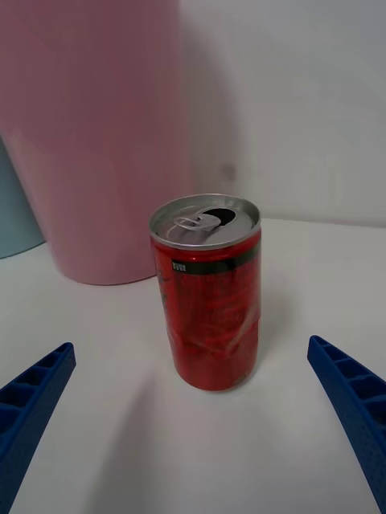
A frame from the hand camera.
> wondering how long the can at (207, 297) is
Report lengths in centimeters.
Around 11.1cm, longest side.
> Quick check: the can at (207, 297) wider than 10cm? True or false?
false
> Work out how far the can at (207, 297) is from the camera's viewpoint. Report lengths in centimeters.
I'd estimate 14.2cm.
